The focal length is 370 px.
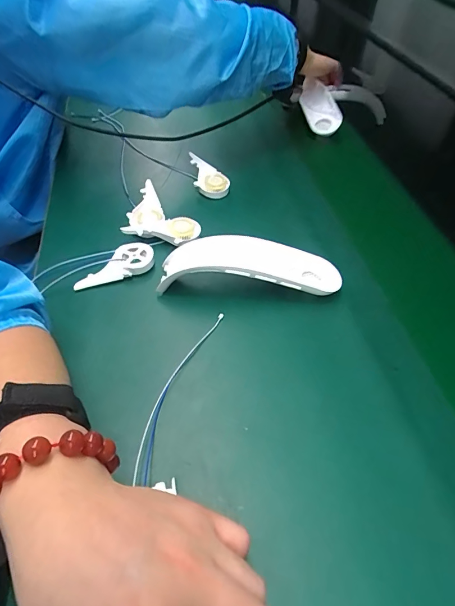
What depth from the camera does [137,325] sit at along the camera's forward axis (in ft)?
1.302

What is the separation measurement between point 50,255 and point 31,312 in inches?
10.94

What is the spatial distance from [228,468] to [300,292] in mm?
190

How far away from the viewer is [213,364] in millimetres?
362

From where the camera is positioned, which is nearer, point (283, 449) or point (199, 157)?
point (283, 449)

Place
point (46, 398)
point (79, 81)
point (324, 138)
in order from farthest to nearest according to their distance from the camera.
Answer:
point (324, 138) > point (79, 81) > point (46, 398)

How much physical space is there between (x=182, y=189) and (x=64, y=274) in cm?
22.7

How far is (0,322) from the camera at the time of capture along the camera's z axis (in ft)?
0.914

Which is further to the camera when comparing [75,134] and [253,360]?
[75,134]

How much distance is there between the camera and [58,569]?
16.3 cm

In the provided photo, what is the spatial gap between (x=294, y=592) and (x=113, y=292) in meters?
0.321

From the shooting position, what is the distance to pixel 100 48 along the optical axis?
0.445 m

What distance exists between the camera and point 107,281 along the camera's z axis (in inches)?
16.59

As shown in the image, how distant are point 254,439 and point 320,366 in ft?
0.316

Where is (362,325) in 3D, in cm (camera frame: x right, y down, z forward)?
(14.1, 2.3, 38.8)

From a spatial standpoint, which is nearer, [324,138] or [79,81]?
[79,81]

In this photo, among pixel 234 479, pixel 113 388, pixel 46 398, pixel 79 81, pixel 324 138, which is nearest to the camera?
pixel 46 398

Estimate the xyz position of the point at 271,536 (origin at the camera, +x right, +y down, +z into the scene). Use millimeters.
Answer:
(33, 176, 279)

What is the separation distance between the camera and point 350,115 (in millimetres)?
693

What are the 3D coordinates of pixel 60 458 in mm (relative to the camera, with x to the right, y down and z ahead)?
(-92, 86, 205)

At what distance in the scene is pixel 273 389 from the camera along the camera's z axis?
0.349m

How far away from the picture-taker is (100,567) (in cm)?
16.2
